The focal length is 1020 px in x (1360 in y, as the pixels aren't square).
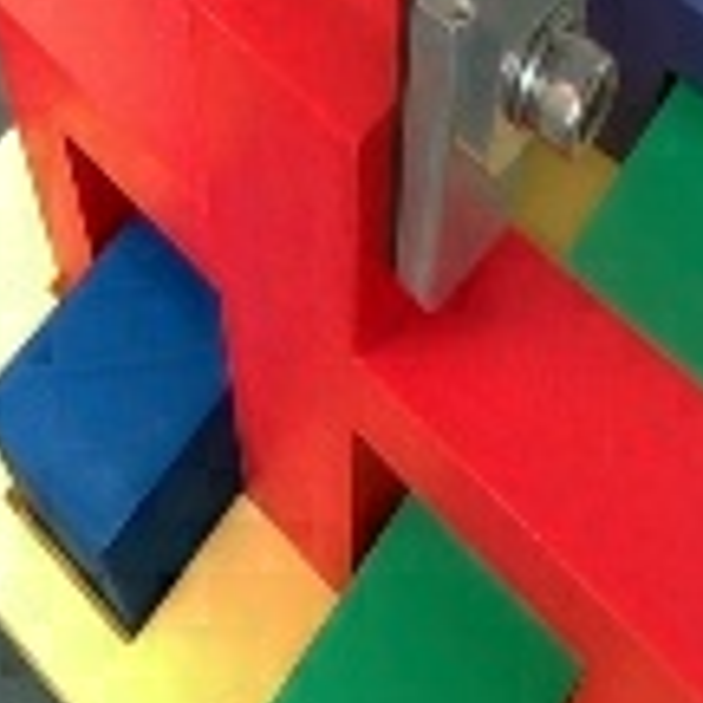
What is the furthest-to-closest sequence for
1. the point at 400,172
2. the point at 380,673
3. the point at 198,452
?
the point at 198,452 → the point at 380,673 → the point at 400,172

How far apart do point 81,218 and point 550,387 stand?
4.20 inches

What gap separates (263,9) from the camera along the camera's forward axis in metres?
0.127

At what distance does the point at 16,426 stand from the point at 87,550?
23 millimetres

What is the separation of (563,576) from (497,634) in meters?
0.041

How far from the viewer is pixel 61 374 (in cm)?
19.1

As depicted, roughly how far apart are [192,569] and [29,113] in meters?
0.075

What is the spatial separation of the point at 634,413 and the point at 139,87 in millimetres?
88

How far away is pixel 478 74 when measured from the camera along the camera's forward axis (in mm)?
113

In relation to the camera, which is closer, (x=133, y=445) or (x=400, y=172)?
(x=400, y=172)

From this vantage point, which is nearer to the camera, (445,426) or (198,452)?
(445,426)

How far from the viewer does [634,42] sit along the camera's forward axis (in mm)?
220

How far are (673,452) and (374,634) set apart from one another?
0.188 feet

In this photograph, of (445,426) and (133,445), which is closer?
(445,426)

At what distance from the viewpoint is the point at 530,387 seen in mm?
139

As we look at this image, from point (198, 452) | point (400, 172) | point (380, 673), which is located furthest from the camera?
point (198, 452)

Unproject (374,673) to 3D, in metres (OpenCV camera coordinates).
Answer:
(0.004, 0.040, 0.166)

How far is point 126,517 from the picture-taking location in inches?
7.05

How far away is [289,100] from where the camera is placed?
12.2 cm

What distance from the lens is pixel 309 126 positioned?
12.2 centimetres

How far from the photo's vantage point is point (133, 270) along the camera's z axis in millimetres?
200

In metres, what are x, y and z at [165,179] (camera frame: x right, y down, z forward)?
(-0.030, -0.021, 0.162)

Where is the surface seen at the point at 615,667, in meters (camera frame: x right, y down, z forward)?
(0.034, 0.030, 0.132)
